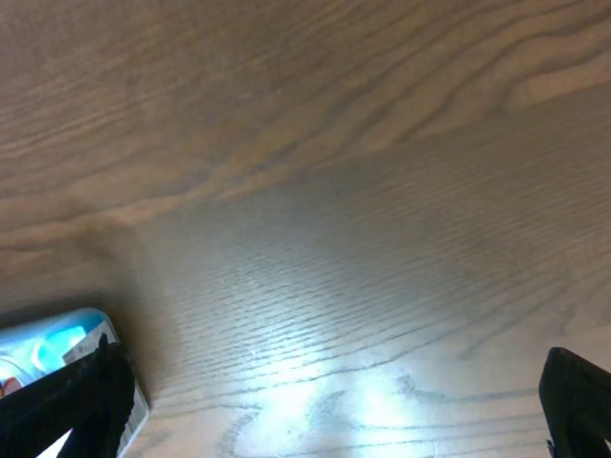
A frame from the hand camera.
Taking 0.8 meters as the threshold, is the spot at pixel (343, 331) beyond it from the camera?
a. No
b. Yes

a

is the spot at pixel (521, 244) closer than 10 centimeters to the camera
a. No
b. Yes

a

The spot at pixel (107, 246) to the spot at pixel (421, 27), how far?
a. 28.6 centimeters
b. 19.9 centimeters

a

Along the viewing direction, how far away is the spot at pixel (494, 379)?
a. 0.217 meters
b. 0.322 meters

b

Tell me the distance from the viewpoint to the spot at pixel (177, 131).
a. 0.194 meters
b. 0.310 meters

b

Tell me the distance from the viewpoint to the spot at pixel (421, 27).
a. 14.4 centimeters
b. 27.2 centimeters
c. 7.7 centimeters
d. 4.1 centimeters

b

